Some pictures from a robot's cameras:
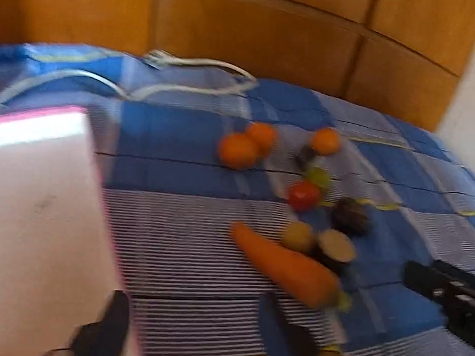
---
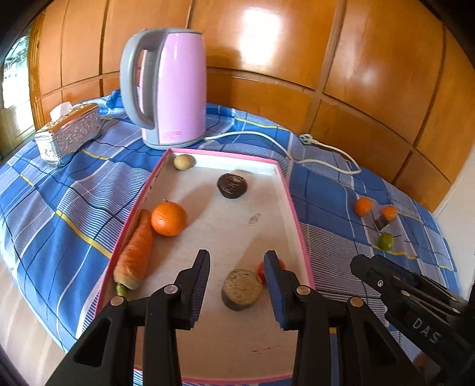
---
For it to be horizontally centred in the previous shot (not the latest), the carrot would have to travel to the left.
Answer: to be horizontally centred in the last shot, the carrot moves right.
